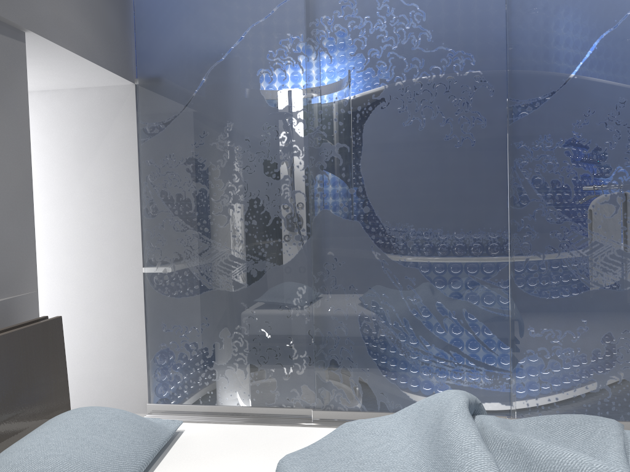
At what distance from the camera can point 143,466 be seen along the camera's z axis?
1610 millimetres

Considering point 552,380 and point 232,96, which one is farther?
point 232,96

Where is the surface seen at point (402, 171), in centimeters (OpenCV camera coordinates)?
(48, -35, 298)

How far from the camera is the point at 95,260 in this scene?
11.0ft

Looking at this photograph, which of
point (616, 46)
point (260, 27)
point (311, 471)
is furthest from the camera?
point (260, 27)

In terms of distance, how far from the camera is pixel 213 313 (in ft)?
10.6

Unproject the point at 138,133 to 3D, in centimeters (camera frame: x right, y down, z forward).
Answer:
(-106, -62, 328)

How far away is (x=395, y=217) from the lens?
3.00 metres

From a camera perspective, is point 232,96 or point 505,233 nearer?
point 505,233

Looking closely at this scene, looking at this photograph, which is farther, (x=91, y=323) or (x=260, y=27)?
(x=91, y=323)

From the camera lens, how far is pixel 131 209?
3294mm

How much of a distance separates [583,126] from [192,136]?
2.13 meters

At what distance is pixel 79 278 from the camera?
11.1 feet

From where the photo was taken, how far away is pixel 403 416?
1.92 meters

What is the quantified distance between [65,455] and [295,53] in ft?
7.69

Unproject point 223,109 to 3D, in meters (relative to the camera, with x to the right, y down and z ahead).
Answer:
(-0.53, -0.73, 3.15)

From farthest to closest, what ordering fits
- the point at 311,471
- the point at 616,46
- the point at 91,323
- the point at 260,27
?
the point at 91,323 > the point at 260,27 > the point at 616,46 > the point at 311,471

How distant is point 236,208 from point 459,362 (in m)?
1.52

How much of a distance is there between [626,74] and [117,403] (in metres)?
3.40

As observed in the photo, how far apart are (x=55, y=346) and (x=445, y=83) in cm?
226

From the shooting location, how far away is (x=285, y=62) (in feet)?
10.1

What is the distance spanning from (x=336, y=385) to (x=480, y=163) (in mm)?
1462

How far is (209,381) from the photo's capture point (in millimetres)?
3242
